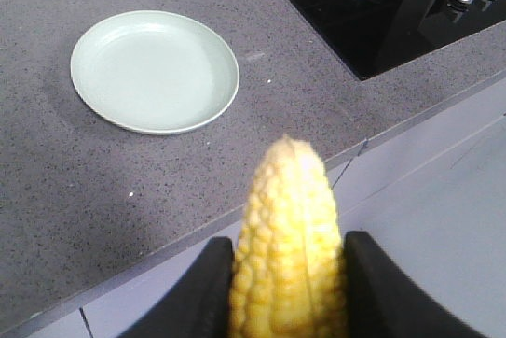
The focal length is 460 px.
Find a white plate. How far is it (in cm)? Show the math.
Pixel: (154, 71)
Opposite edges: (71, 72), (239, 72)
Size in pixels = 239 - 71 = 168 px
Actual size ≈ 19.1 cm
Distance from the camera = focal length × actual size / size in pixels = 460 × 19.1 / 168 = 52.3 cm
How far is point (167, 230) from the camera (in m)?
0.471
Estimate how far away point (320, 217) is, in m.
0.105
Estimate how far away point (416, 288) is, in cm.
8.9
